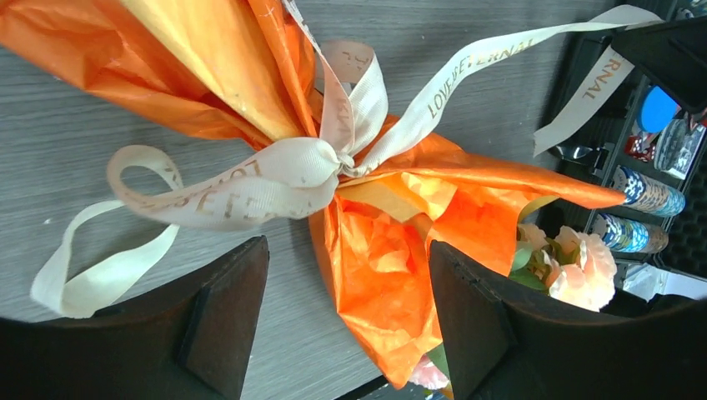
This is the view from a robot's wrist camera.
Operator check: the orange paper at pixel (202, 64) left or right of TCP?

left

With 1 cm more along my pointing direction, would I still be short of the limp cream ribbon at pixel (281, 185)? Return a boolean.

true

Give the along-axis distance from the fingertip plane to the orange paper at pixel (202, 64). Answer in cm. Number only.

4.5

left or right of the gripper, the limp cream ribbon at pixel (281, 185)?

left

